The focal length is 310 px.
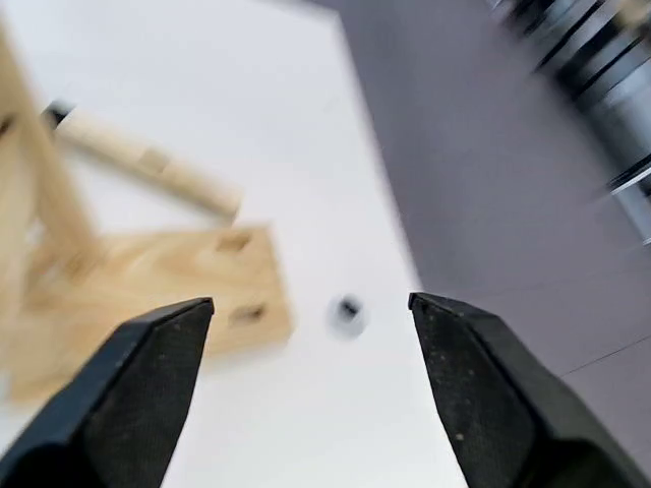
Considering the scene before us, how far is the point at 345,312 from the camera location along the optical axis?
0.992 ft

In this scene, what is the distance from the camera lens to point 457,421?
73 mm

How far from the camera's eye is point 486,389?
0.061 meters

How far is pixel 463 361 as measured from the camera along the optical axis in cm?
7.0

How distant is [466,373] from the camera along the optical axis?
69 millimetres

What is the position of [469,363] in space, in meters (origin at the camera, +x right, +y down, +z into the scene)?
(0.033, 0.020, 0.067)

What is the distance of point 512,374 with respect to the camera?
57 millimetres

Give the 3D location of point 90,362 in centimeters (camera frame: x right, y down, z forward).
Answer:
(-4.6, 1.8, 6.2)

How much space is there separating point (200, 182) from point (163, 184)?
0.118 ft

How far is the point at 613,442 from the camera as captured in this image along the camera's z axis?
0.149 feet

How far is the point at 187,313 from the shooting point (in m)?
0.085

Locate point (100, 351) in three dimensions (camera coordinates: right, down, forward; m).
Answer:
(-0.046, 0.016, 0.064)

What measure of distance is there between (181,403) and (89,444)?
0.100 ft

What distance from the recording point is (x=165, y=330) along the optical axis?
0.073m

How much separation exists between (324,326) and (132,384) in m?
0.236
